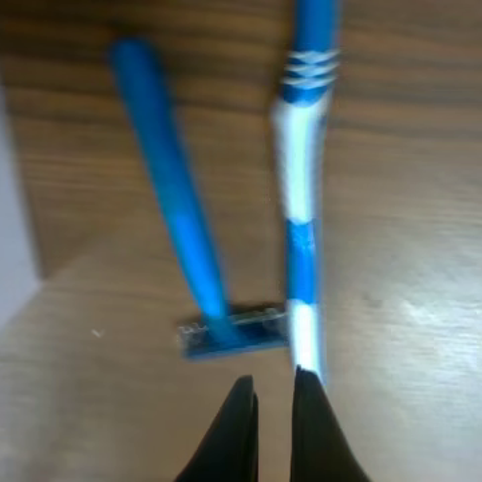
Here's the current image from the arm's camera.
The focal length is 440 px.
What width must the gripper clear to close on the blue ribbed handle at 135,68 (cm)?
1.2 cm
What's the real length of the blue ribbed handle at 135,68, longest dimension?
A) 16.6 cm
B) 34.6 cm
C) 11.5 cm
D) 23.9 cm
C
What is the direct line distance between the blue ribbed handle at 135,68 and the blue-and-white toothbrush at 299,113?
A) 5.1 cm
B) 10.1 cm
A
